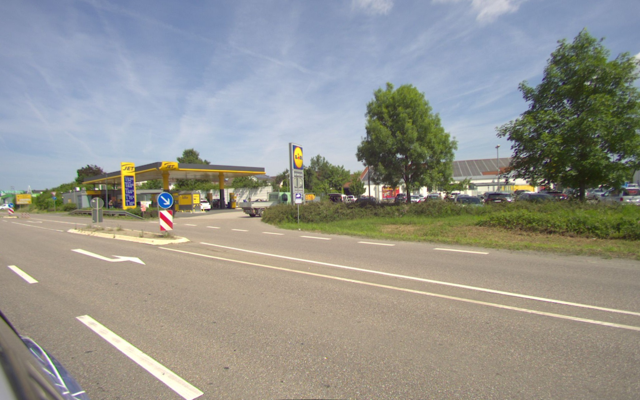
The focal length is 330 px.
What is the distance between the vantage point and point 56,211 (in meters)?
57.6

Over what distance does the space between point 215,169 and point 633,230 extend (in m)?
41.3

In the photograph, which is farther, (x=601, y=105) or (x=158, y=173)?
(x=158, y=173)

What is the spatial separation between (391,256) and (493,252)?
291 centimetres

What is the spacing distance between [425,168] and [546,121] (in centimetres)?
639

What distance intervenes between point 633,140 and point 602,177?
266 cm

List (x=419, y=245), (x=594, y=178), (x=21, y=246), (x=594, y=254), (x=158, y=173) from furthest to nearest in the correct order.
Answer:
(x=158, y=173) → (x=594, y=178) → (x=21, y=246) → (x=419, y=245) → (x=594, y=254)

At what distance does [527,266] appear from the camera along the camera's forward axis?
7140 millimetres

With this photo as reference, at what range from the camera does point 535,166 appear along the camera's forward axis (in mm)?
17858

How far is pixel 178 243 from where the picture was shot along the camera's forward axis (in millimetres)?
12154

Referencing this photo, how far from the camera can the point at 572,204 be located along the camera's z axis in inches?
644

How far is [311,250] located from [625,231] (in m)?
10.6

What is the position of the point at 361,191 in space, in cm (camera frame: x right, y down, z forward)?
(545, -89, 3905)

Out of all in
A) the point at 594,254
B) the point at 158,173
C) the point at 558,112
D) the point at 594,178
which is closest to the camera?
the point at 594,254

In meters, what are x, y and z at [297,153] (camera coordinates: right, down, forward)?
(-1.46, -3.66, 27.62)

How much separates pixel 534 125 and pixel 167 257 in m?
18.7

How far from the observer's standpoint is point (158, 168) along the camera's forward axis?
38802mm

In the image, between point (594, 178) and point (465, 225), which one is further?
point (594, 178)

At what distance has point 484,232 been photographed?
13.6 metres

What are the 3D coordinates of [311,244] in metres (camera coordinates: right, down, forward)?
(-0.13, 1.61, 12.06)

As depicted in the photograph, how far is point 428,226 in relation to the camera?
51.8 feet

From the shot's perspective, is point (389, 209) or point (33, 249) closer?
point (33, 249)

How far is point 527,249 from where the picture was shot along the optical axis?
31.4ft
